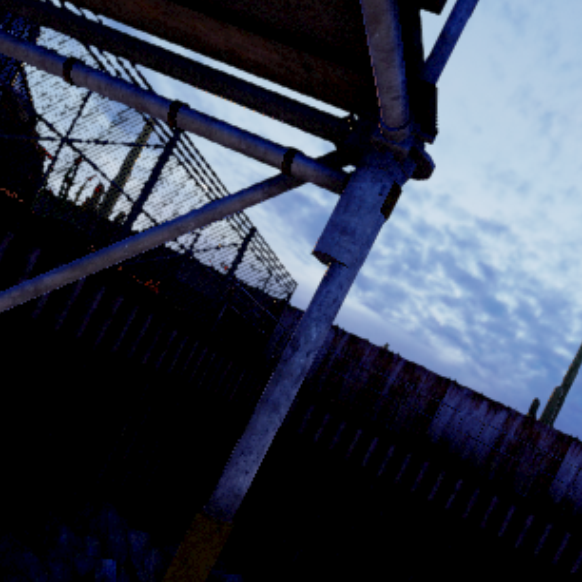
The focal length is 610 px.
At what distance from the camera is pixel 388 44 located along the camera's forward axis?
3.93 feet

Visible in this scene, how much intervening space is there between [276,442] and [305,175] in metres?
15.6

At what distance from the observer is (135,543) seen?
41.0 ft

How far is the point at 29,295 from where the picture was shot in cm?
179

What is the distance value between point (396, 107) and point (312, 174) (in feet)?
1.03

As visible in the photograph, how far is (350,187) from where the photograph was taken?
5.03 ft

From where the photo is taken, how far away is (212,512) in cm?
139

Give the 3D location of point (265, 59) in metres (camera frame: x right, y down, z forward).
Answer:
(-0.05, -0.52, 1.59)

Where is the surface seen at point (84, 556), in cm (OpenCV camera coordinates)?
(-378, 493, 1088)

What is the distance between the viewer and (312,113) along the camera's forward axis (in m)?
1.66

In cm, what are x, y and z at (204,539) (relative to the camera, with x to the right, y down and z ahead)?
(-20, 58, 136)

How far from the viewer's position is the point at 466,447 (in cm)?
1749

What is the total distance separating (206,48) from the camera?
1702 mm

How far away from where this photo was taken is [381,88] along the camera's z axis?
1.32m
